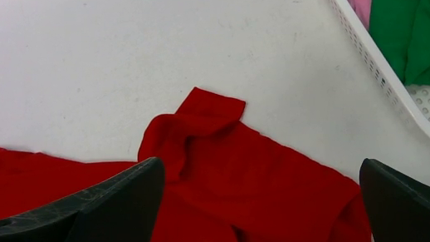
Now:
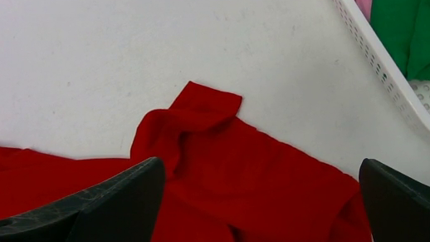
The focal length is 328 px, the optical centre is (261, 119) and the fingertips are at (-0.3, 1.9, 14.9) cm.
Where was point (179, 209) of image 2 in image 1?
[184, 210]
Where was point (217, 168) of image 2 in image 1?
[222, 171]
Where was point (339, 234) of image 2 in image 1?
[339, 236]
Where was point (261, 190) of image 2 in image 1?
[264, 192]
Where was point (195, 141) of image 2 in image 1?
[200, 145]
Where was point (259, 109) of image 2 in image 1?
[262, 114]
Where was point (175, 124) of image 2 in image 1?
[181, 128]
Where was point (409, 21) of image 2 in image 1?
[407, 27]
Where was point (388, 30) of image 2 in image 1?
[386, 36]
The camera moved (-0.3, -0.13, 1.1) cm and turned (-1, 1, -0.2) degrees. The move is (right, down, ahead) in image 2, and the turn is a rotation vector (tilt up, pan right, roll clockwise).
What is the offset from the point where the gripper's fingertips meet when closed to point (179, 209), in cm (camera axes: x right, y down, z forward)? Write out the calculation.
Same point in image 1: (184, 210)
Lens distortion: small
Corrected for the turn = (184, 210) rotated by (1, -1, 0.2) degrees = (178, 204)
Shift in y = 204 - 209 = -5 px, too small to triangulate
Depth by eye: about 33.3 cm
Right of the camera = (x - centre x) * depth / focal length = (179 - 261) * 33.3 / 328 = -8.3 cm
Down from the camera = (y - centre y) * depth / focal length = (209 - 119) * 33.3 / 328 = 9.1 cm
Offset = (right, down, depth) - fingertips = (-8.3, 9.1, 33.3) - (-0.3, 1.9, 14.9) = (-8.0, 7.2, 18.4) cm
If I closed now, would that point be between the fingertips? no
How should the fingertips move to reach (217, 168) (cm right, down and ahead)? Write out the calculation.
Same point in image 1: (222, 171)
Lens distortion: small
Corrected for the turn = (222, 171) rotated by (1, -1, 0.2) degrees = (216, 165)
Shift in y = 165 - 168 = -3 px, too small to triangulate
Depth by eye: about 33.5 cm
Right of the camera = (x - centre x) * depth / focal length = (217 - 261) * 33.5 / 328 = -4.5 cm
Down from the camera = (y - centre y) * depth / focal length = (168 - 119) * 33.5 / 328 = 5.0 cm
Offset = (right, down, depth) - fingertips = (-4.5, 5.0, 33.5) - (-0.3, 1.9, 14.9) = (-4.2, 3.1, 18.6) cm
If I closed now, would that point be between the fingertips? no
